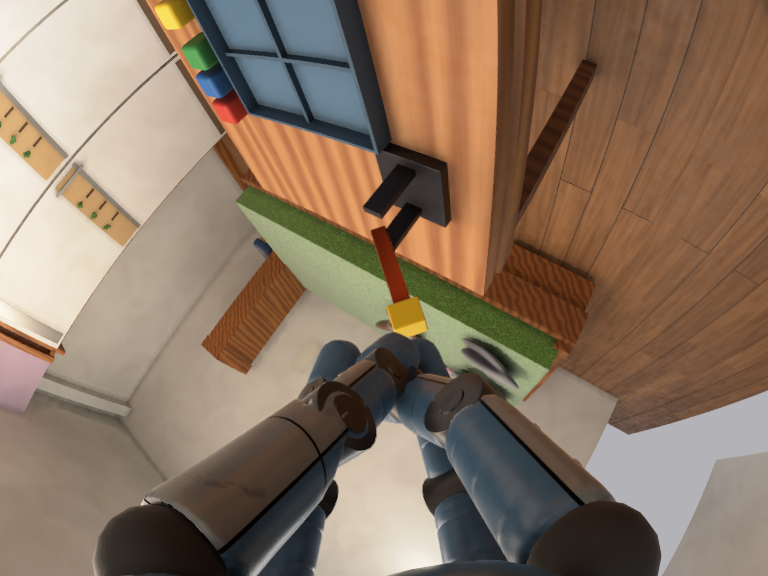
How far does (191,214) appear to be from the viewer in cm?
328.4

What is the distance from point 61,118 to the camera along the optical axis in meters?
1.53

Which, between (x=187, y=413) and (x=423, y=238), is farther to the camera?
(x=187, y=413)

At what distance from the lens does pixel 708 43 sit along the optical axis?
586 millimetres

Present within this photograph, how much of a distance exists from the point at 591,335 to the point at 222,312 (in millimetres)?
3249

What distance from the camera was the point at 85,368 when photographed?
2.85m

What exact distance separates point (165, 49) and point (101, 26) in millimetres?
479

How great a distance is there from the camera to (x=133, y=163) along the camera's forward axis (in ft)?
6.89

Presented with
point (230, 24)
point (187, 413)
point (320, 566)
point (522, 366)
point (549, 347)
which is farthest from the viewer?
point (187, 413)

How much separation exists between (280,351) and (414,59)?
3285mm

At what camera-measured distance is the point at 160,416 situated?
3.30 m

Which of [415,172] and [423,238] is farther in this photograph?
[423,238]

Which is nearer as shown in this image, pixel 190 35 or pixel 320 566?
pixel 190 35

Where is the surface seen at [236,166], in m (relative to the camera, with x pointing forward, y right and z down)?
(3.382, -1.380, -1.137)

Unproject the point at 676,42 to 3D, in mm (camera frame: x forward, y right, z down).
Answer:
(649, 728, -611)

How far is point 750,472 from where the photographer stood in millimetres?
1753

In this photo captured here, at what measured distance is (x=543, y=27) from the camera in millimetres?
873

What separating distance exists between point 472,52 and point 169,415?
396.6 centimetres

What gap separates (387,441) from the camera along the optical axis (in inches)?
113.46

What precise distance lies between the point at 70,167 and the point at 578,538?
263.1 centimetres

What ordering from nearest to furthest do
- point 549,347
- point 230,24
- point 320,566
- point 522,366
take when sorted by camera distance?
1. point 230,24
2. point 549,347
3. point 522,366
4. point 320,566

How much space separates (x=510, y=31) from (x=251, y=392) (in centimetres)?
343.8

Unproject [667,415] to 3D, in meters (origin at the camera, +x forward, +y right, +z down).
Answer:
(2.320, 2.140, 0.962)
